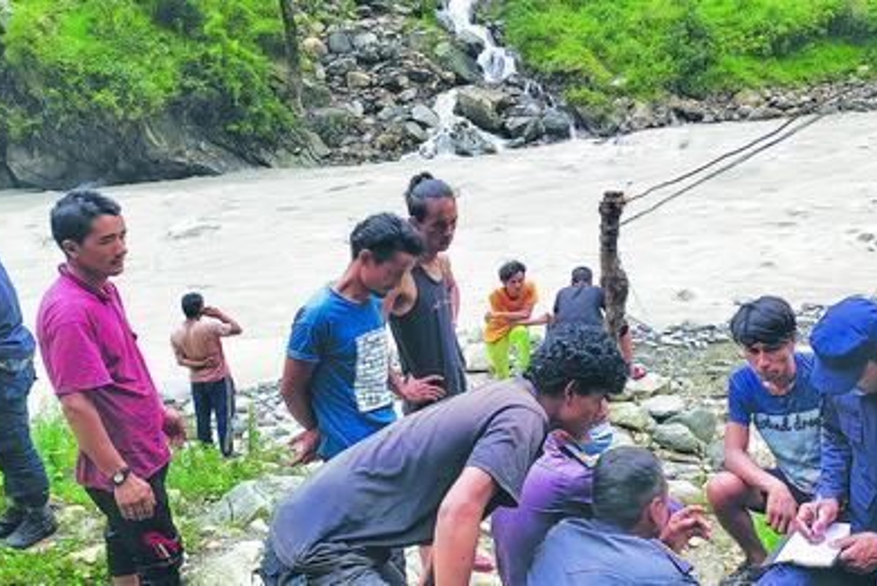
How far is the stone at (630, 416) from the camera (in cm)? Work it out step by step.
Opposite edges: (609, 408), (653, 422)
Actual size: about 31.1 cm
Size in pixels = sqrt((653 - 609)^2 + (422 - 408)^2) = 46 px
Focal length: about 970 px
Distance from the camera = focal length * actual size / size in pixels = 970 * 31.1 / 46 = 655.8 cm
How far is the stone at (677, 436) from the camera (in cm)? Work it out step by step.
Opposite edges: (651, 430), (702, 444)
Actual size: about 33.5 cm
Size in pixels = sqrt((702 - 651)^2 + (444 - 430)^2) = 53 px
Distance from the camera = focal length * actual size / size in pixels = 970 * 33.5 / 53 = 613.1 cm
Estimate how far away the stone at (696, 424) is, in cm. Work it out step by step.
Opposite edges: (677, 413), (715, 438)
Actual size: about 30.1 cm
Size in pixels = sqrt((715 - 677)^2 + (438 - 413)^2) = 45 px
Distance from the camera = focal length * actual size / size in pixels = 970 * 30.1 / 45 = 648.8 cm
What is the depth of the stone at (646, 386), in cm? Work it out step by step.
Opposite edges: (624, 393), (669, 378)
Actual size: about 36.6 cm
Size in pixels = sqrt((669 - 624)^2 + (393 - 378)^2) = 47 px
Distance from the camera = focal length * actual size / size in pixels = 970 * 36.6 / 47 = 755.4 cm
